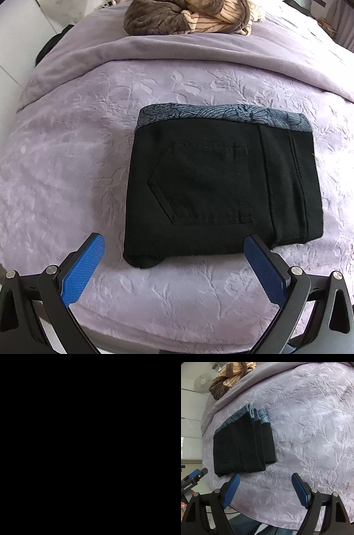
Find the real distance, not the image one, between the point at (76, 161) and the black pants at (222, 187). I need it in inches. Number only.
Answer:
9.8
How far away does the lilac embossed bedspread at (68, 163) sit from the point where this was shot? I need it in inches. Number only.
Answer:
10.3
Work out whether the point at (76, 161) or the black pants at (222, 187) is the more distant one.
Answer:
point at (76, 161)
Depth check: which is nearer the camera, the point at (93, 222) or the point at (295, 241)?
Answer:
point at (295, 241)
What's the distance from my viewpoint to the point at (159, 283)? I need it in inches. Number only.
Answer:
7.6
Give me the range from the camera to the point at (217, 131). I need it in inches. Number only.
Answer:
7.5
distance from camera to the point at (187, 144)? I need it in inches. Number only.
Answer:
7.5
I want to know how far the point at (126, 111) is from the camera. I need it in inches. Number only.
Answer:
10.6
